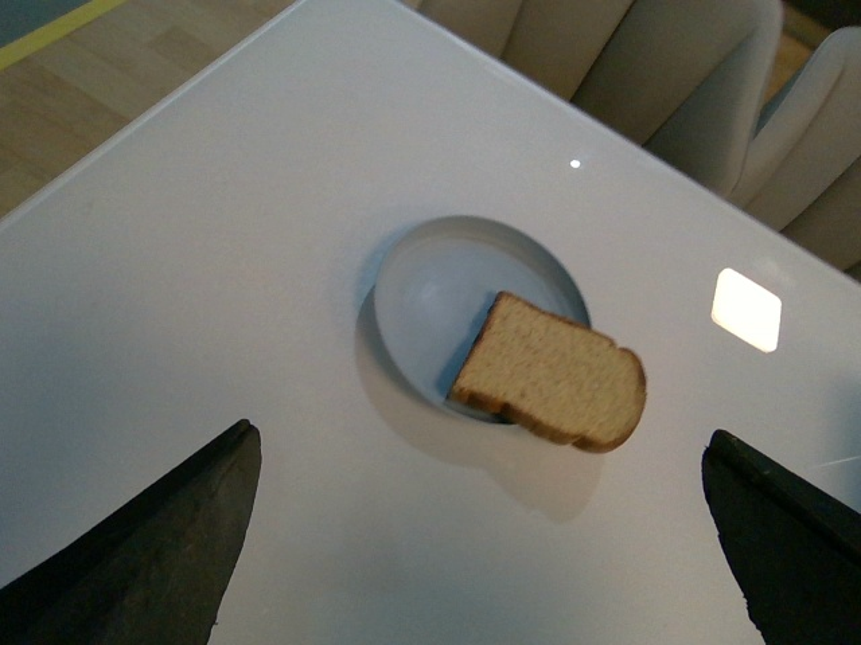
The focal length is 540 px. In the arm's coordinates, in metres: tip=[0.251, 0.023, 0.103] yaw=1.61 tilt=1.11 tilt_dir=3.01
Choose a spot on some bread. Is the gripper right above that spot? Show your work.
Bread: pixel (552, 387)
Going straight down, the gripper lands at: (283, 591)
Gap right in the image ≈ 0.178 m
Gap up in the image ≈ 0.148 m
Image right, in the arm's axes = (cos(yaw), sin(yaw)) = (cos(1.61), sin(1.61)) = (-0.039, 0.999)
Image up, in the arm's axes = (-sin(yaw), cos(yaw)) = (-0.999, -0.039)
Move = gap right × image right + gap up × image up = 0.178 × (-0.039, 0.999) + 0.148 × (-0.999, -0.039) = (-0.155, 0.172) m
New position = tip + move = (0.251, 0.023) + (-0.155, 0.172) = (0.096, 0.195) m
Distance to move = √((-0.155)² + 0.172²) = 0.232 m
Lined up (within 0.02 m)? 0.232 ≥ 0.02, so no
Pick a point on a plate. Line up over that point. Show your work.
Plate: pixel (431, 288)
Going straight down, the gripper lands at: (283, 591)
Gap right in the image ≈ 0.089 m
Gap up in the image ≈ 0.244 m
Image right, in the arm's axes = (cos(yaw), sin(yaw)) = (cos(1.61), sin(1.61)) = (-0.039, 0.999)
Image up, in the arm's axes = (-sin(yaw), cos(yaw)) = (-0.999, -0.039)
Move = gap right × image right + gap up × image up = 0.089 × (-0.039, 0.999) + 0.244 × (-0.999, -0.039) = (-0.247, 0.079) m
New position = tip + move = (0.251, 0.023) + (-0.247, 0.079) = (0.004, 0.102) m
Distance to move = √((-0.247)² + 0.079²) = 0.259 m
Lined up to begin with (within 0.02 m)? 0.259 ≥ 0.02, so no
